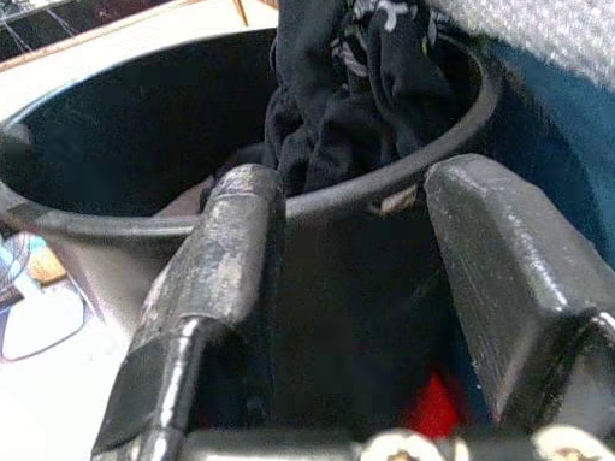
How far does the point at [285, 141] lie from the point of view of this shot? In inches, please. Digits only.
13.0
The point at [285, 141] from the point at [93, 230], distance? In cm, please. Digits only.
17.0
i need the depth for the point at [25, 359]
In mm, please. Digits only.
1207
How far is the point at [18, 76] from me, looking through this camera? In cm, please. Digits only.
109.7
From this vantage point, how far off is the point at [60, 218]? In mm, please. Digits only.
198
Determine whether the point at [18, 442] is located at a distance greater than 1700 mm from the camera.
Nope
